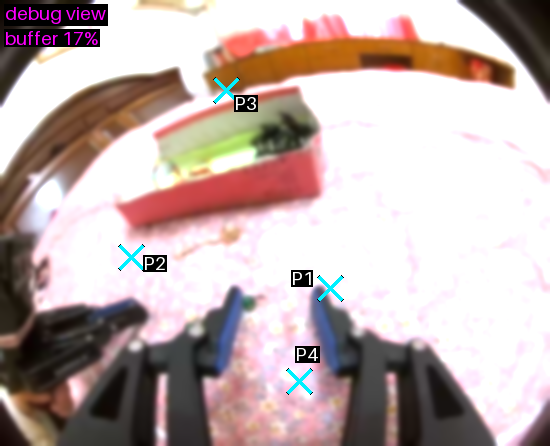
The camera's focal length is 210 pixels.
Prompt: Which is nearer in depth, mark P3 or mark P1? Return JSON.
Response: {"estimate": "mark P1"}

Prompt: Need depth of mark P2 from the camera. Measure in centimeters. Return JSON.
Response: {"estimate_cm": 22.9}

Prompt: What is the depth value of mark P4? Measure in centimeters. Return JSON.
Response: {"estimate_cm": 9.9}

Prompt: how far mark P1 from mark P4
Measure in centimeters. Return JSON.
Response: {"estimate_cm": 6.3}

